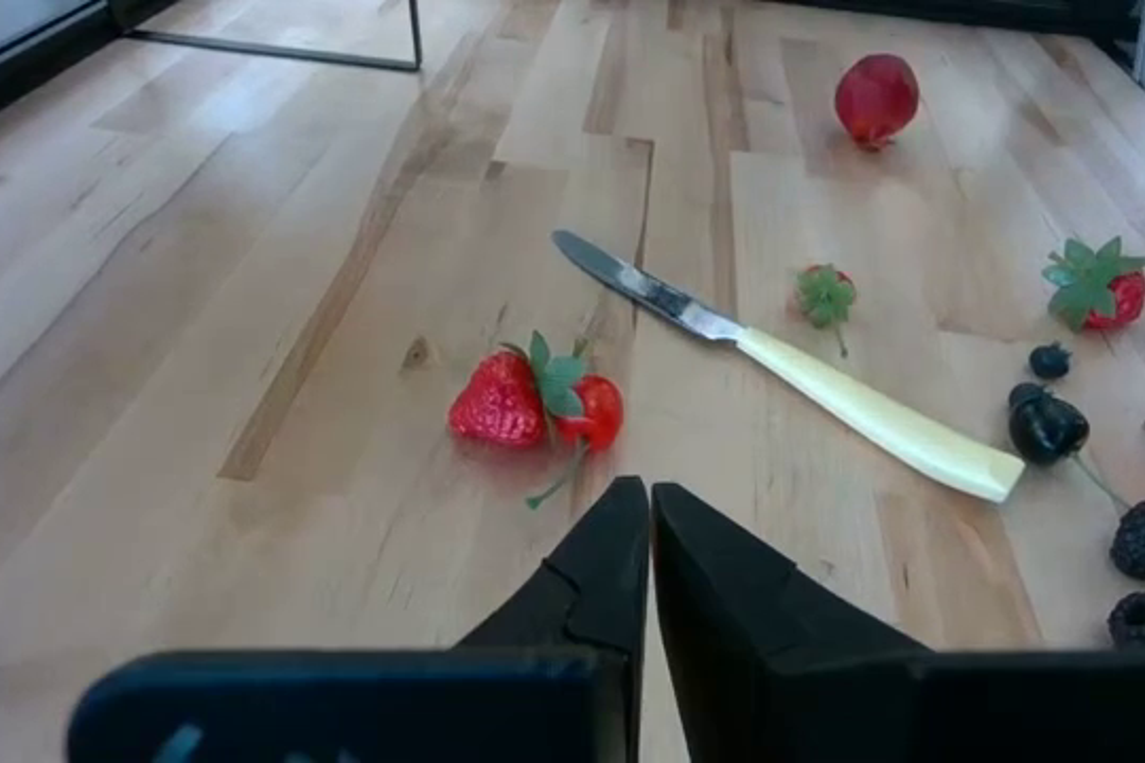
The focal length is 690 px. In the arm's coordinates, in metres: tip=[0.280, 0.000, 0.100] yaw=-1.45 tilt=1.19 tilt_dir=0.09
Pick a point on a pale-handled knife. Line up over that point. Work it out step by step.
Pale-handled knife: at (978, 469)
Going straight down, the gripper lands at: (595, 746)
Gap right in the image ≈ 0.128 m
Gap up in the image ≈ 0.085 m
Image right, in the arm's axes = (cos(yaw), sin(yaw)) = (cos(-1.45), sin(-1.45)) = (0.121, -0.993)
Image up, in the arm's axes = (-sin(yaw), cos(yaw)) = (0.993, 0.121)
Move = gap right * image right + gap up * image up = 0.128 * (0.121, -0.993) + 0.085 * (0.993, 0.121) = (0.100, -0.117) m
Target = tip + move = (0.280, 0.000) + (0.100, -0.117) = (0.380, -0.117) m
Distance to move = sqrt(0.100^2 + (-0.117)^2) = 0.154 m
Lined up before moving (within 0.02 m)? 0.154 >= 0.02, so no
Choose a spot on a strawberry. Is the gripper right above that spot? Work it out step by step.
Strawberry: at (1097, 276)
Going straight down, the gripper lands at: (595, 746)
Gap right in the image ≈ 0.217 m
Gap up in the image ≈ 0.184 m
Image right, in the arm's axes = (cos(yaw), sin(yaw)) = (cos(-1.45), sin(-1.45)) = (0.121, -0.993)
Image up, in the arm's axes = (-sin(yaw), cos(yaw)) = (0.993, 0.121)
Move = gap right * image right + gap up * image up = 0.217 * (0.121, -0.993) + 0.184 * (0.993, 0.121) = (0.209, -0.193) m
Target = tip + move = (0.280, 0.000) + (0.209, -0.193) = (0.489, -0.193) m
Distance to move = sqrt(0.209^2 + (-0.193)^2) = 0.284 m
Lined up (within 0.02 m)? 0.284 >= 0.02, so no
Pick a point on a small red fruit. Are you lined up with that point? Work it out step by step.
Small red fruit: at (881, 87)
Going straight down, the gripper lands at: (595, 746)
Gap right in the image ≈ 0.161 m
Gap up in the image ≈ 0.340 m
Image right, in the arm's axes = (cos(yaw), sin(yaw)) = (cos(-1.45), sin(-1.45)) = (0.121, -0.993)
Image up, in the arm's axes = (-sin(yaw), cos(yaw)) = (0.993, 0.121)
Move = gap right * image right + gap up * image up = 0.161 * (0.121, -0.993) + 0.340 * (0.993, 0.121) = (0.357, -0.119) m
Target = tip + move = (0.280, 0.000) + (0.357, -0.119) = (0.637, -0.119) m
Distance to move = sqrt(0.357^2 + (-0.119)^2) = 0.376 m
Lined up (within 0.02 m)? 0.376 >= 0.02, so no
